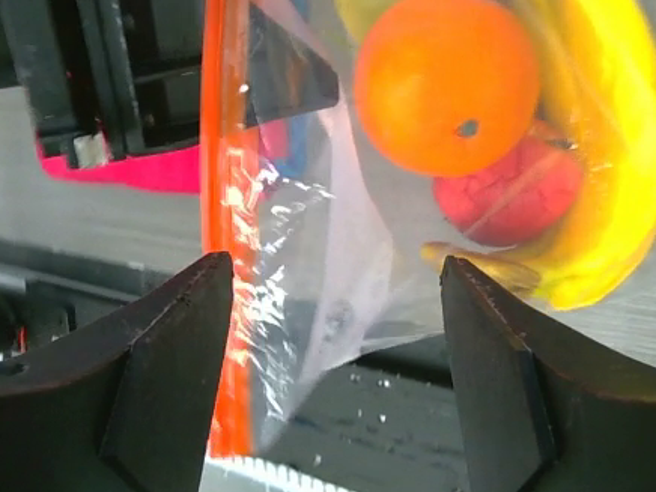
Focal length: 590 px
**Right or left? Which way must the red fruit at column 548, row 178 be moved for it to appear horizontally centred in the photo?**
Left.

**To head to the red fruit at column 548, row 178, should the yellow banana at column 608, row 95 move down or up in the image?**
Down.

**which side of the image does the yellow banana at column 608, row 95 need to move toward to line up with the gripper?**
Left.

